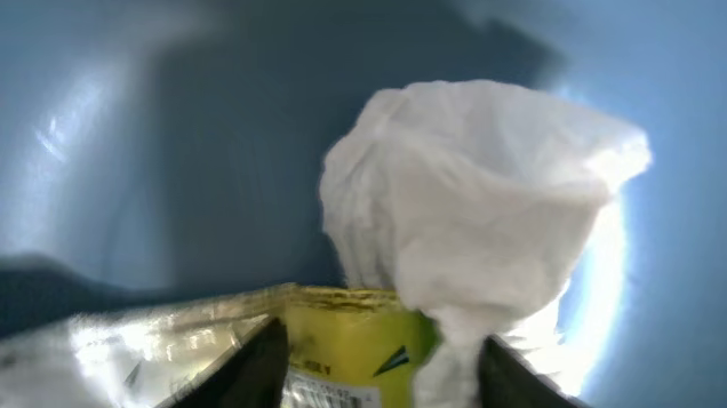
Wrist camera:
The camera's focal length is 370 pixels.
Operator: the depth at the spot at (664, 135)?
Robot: 9.8cm
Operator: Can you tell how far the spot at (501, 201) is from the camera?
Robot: 8.3cm
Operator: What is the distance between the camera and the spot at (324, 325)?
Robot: 8.8cm
